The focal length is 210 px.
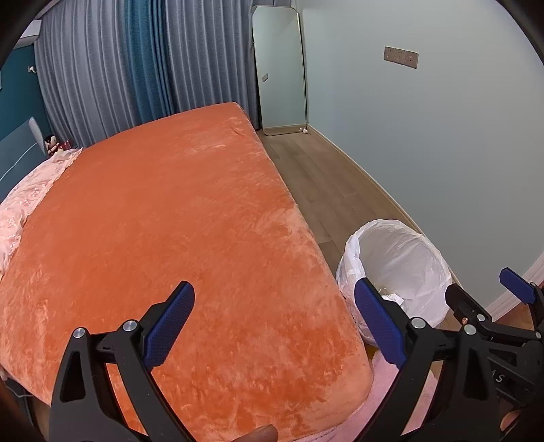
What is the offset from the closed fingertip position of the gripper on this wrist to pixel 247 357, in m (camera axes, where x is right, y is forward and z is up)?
(-0.037, 0.138, -0.173)

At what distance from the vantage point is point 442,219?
801 mm

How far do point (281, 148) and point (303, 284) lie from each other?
1.64m

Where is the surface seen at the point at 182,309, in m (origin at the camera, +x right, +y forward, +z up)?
(-0.046, 0.094, -0.046)

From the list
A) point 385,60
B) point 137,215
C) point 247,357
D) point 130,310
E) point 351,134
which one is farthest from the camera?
point 351,134

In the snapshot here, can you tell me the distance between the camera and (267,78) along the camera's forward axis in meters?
1.71

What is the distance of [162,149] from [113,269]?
0.64 metres

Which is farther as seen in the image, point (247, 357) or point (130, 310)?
point (130, 310)

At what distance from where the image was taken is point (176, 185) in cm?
60.9

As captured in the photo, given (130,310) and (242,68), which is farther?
(242,68)

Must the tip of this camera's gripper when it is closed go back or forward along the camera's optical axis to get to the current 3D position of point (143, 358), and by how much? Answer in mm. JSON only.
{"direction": "back", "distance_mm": 77}

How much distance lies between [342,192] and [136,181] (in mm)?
1186

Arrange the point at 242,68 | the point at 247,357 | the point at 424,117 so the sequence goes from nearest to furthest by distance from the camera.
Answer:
the point at 247,357
the point at 424,117
the point at 242,68

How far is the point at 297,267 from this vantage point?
0.39 meters

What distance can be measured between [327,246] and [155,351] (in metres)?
1.01

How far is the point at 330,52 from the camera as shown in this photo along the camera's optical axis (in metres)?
1.23

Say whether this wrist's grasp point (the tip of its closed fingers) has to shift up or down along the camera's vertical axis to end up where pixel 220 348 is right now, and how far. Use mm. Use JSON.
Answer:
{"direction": "down", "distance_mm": 166}

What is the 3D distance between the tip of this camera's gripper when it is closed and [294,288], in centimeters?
24.3

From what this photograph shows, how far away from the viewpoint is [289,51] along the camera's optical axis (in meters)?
1.57

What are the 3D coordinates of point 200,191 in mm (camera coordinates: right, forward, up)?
(-208, 574, 83)

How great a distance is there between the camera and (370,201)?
125.0cm

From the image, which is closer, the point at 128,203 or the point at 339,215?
the point at 128,203

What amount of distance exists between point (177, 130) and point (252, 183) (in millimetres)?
741

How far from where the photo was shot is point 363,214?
1173 mm

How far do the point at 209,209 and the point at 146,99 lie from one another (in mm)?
1793

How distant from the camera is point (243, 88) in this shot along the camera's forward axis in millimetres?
1683

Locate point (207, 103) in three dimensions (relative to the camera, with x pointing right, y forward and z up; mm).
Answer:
(-625, 1717, 1124)
